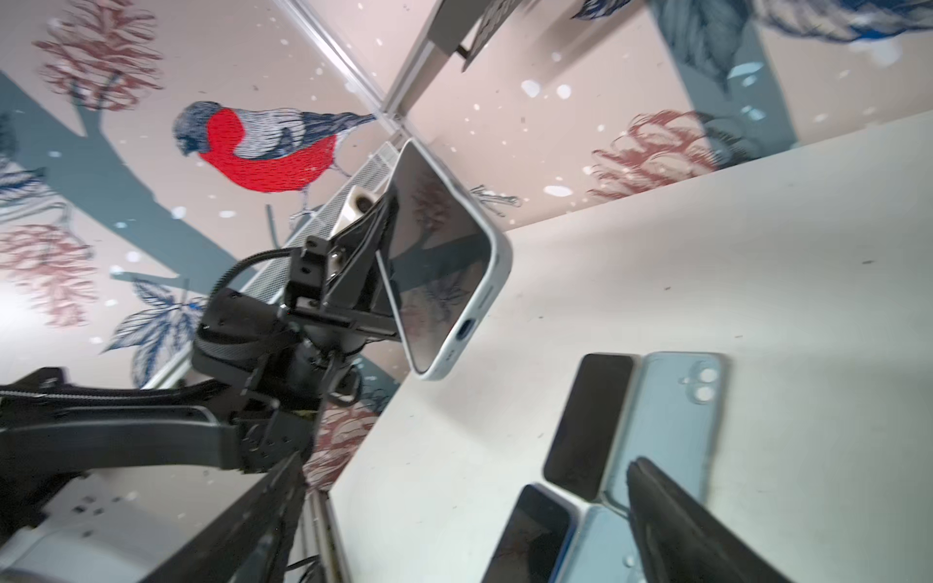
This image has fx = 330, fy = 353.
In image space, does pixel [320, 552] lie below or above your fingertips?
Below.
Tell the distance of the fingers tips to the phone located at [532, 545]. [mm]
286 millimeters.
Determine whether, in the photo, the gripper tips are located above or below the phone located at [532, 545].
Above.
